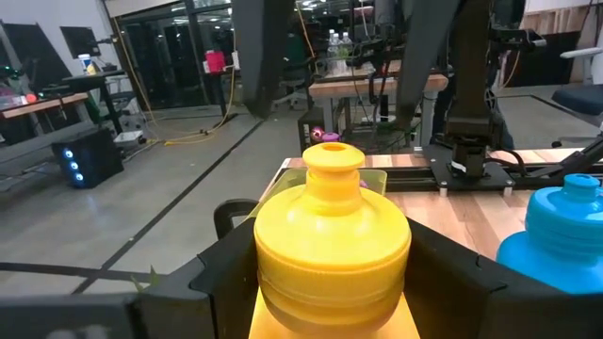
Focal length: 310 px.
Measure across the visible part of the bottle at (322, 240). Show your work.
True size ≈ 4.2 cm
Edges: (255, 240), (411, 240)
Size in the image = 411 − 255 = 156 px
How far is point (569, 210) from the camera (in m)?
0.19
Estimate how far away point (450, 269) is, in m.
0.07
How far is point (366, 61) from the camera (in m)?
1.75
